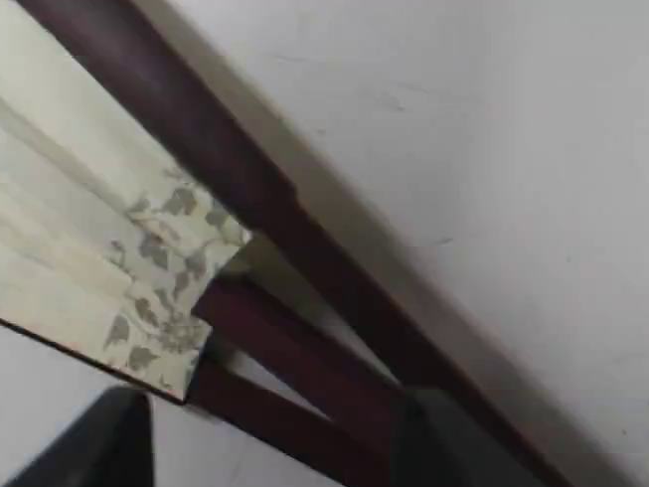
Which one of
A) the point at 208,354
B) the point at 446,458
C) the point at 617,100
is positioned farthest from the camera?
the point at 208,354

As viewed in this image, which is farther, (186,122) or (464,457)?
(186,122)

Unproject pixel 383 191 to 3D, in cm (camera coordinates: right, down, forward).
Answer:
(1.2, -1.1, 19.0)

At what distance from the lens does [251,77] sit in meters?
0.20

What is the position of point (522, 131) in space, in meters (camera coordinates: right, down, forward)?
(0.039, -0.022, 0.182)

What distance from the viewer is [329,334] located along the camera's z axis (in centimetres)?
18.9

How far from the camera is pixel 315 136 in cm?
19.3

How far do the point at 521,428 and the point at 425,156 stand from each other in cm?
5.9

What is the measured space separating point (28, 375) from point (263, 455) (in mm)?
62

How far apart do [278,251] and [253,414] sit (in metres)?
0.04

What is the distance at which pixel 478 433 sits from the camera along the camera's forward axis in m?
0.10

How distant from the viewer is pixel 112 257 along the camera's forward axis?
0.648 ft

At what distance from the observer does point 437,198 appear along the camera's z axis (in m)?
0.19

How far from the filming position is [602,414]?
18.3 cm

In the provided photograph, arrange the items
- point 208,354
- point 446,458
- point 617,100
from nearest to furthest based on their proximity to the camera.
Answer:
1. point 446,458
2. point 617,100
3. point 208,354

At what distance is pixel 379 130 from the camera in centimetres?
18.9

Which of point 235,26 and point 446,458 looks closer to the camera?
point 446,458

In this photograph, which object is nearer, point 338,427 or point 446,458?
point 446,458

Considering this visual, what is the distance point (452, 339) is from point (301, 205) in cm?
4.2

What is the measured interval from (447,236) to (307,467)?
60mm

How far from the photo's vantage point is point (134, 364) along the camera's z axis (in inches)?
8.18

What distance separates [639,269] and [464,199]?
0.04 metres

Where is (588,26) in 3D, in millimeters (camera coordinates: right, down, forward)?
(51, -42, 178)
